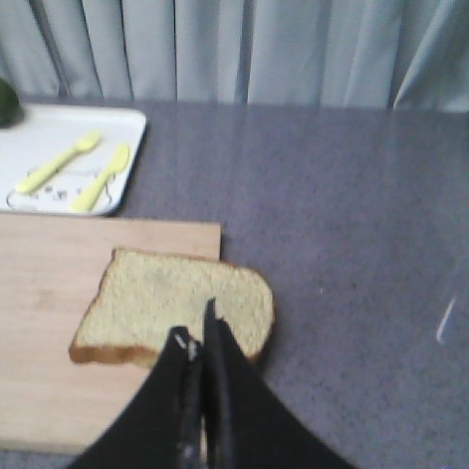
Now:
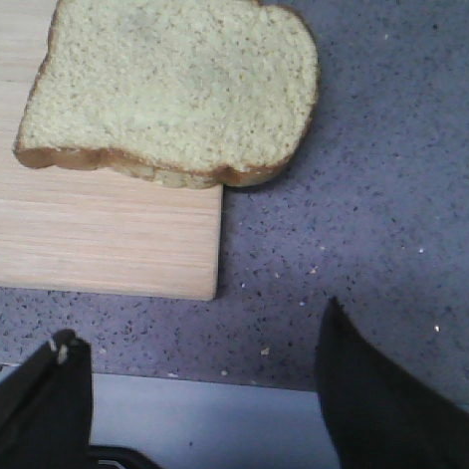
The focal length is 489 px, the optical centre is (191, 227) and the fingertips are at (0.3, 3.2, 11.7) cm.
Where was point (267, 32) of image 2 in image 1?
[239, 282]
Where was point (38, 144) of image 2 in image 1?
[86, 344]
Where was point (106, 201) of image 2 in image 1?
[128, 384]
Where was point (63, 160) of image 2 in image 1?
[101, 356]
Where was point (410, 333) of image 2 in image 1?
out of view
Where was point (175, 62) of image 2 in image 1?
[180, 297]
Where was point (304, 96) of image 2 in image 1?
[266, 318]
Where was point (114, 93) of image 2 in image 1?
[140, 314]
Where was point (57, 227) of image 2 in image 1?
[91, 403]
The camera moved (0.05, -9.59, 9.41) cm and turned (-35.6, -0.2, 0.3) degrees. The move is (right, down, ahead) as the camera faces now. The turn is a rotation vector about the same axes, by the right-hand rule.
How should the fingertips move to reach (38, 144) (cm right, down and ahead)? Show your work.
In image 1: (86, 344)
Lens distortion: small
Corrected for the turn = (86, 344) rotated by (35.6, 0.2, -0.3) degrees = (82, 29)
Parallax in y = 29 - 144 = -115 px
Pixels from centre = 29 - 227 = -198 px
Depth = (focal length * move down - pixels from centre * move ahead) / parallax = (489 * (-9.59) - (-198) * 9.41) / (-115) = (-4689.51 - (-1863.18)) / (-115) = -2826.33 / (-115) = 24.6 cm
Right of the camera = (x - centre x) * depth / focal length = (38 - 191) * 24.6 / 489 = -7.7 cm
Down from the camera = (y - centre y) * depth / focal length = (144 - 227) * 24.6 / 489 = -4.2 cm
From the fingertips = (right, down, depth) - fingertips = (-7.7, -4.2, 24.6) - (0.3, 3.2, 11.7) = (-8.0, -7.4, 12.9) cm
Would the fingertips close on that exact spot? no
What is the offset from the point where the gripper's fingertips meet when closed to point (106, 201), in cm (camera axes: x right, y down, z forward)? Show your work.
In image 1: (128, 384)
Lens distortion: small
Corrected for the turn = (128, 384) rotated by (35.6, 0.2, -0.3) degrees = (130, 70)
Parallax in y = 70 - 201 = -131 px
Pixels from centre = 70 - 227 = -157 px
Depth = (focal length * move down - pixels from centre * move ahead) / parallax = (489 * (-9.59) - (-157) * 9.41) / (-131) = (-4689.51 - (-1477.37)) / (-131) = -3212.14 / (-131) = 24.5 cm
Right of the camera = (x - centre x) * depth / focal length = (106 - 191) * 24.5 / 489 = -4.3 cm
Down from the camera = (y - centre y) * depth / focal length = (201 - 227) * 24.5 / 489 = -1.3 cm
From the fingertips = (right, down, depth) - fingertips = (-4.3, -1.3, 24.5) - (0.3, 3.2, 11.7) = (-4.6, -4.5, 12.8) cm
Would the fingertips close on that exact spot? no
